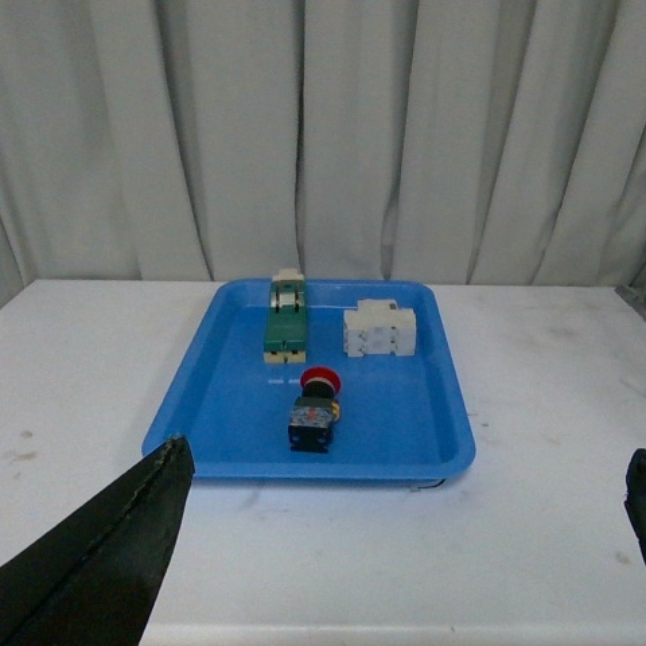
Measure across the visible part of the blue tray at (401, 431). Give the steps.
Real span ≈ 26.5 cm
Edge pixels: (173, 378), (456, 382)
Apparent span = sqrt((456 - 173)^2 + (382 - 378)^2) = 283 px
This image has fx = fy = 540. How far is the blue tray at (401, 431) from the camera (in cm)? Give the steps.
Distance from the camera = focal length * real span / apparent span = 540 * 26.5 / 283 = 50.6 cm
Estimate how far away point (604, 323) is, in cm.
67.6
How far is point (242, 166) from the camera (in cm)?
64.4
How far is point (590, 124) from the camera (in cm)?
61.3
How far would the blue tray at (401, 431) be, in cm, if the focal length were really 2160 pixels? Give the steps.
Distance from the camera = focal length * real span / apparent span = 2160 * 26.5 / 283 = 202.3 cm
